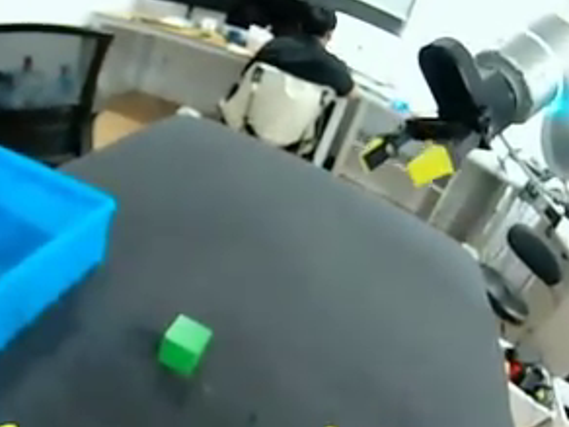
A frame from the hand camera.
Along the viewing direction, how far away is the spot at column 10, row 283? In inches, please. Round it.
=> Approx. 9 in.
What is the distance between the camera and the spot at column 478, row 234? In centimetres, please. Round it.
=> Approx. 282 cm.
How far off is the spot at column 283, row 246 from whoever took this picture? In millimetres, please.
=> Approx. 530 mm.
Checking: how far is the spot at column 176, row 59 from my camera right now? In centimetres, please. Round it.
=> Approx. 310 cm.
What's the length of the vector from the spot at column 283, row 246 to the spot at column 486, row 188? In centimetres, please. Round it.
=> Approx. 280 cm.
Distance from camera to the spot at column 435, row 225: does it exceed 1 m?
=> Yes.
